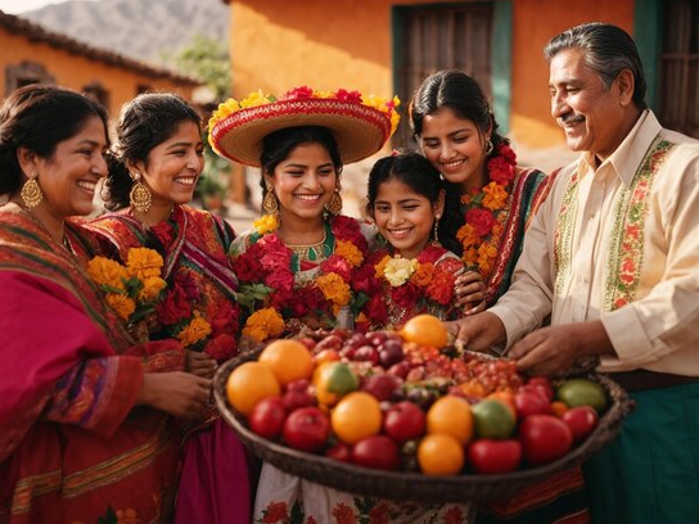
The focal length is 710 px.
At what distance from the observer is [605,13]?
9190mm

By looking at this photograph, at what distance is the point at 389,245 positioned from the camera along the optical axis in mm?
3931

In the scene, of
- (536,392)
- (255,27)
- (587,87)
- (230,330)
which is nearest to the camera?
(536,392)

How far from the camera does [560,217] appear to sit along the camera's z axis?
318 cm

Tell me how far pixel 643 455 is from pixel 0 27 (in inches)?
623

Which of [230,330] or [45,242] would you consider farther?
[230,330]

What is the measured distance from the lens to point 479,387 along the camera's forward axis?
235cm

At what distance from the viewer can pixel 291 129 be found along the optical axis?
12.3 ft

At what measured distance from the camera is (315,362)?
254 cm

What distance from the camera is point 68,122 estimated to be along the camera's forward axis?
9.46 ft

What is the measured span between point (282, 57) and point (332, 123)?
7612 mm

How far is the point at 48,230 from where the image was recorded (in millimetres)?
2881

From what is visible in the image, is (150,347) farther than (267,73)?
No

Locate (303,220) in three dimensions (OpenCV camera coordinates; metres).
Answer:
(-0.25, -0.22, 3.80)

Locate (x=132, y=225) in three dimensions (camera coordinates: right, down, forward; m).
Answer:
(-1.06, -0.18, 3.45)

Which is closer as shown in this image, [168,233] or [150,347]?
[150,347]

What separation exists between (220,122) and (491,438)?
7.65 ft

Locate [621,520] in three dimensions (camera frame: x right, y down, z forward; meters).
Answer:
(1.12, 1.07, 2.93)

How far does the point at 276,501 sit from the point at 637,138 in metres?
2.09

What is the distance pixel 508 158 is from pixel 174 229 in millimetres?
1805

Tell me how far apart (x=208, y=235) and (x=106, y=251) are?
1.95ft

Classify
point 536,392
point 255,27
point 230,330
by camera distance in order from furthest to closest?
point 255,27, point 230,330, point 536,392

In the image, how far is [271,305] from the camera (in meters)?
3.57
